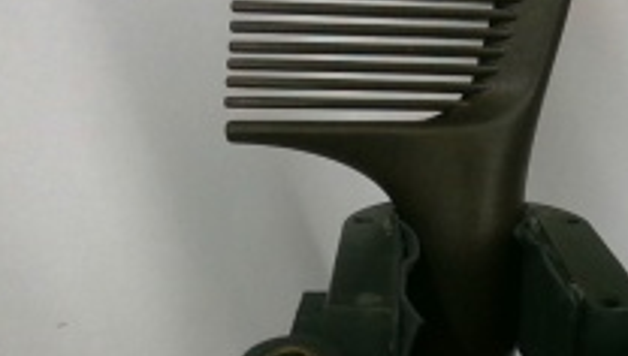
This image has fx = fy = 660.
Operator: Q: distance between the spot at pixel x=246, y=209 and the spot at pixel x=499, y=119 in cm? A rough figure will do.
Robot: 9
Operator: How far is the spot at pixel x=246, y=209 from me, looking through this camera in cm? A rough figure will do.
Robot: 16
Operator: Is it more than 20 cm from the camera to the spot at pixel x=424, y=116? Reply YES or NO.
Robot: NO
Operator: What's the as-the-crow-flies distance from the spot at pixel x=89, y=185 to the spot at pixel x=134, y=270 in cm? A rough figure will do.
Robot: 2
